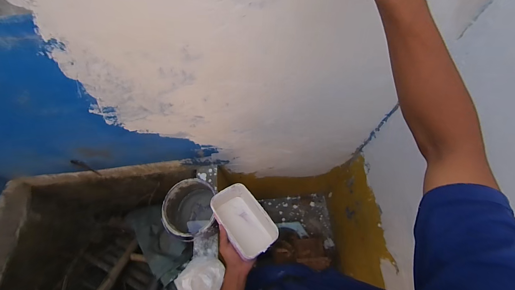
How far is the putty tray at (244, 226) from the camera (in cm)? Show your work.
Endpoints: (222, 190), (265, 251)
Actual span ≈ 20.3 cm
Span in pixels = √((265 - 222)² + (251 - 190)²) = 75 px
Focal length ≈ 220 px
Depth = focal length · actual span / span in pixels = 220 · 20.3 / 75 = 59.5 cm
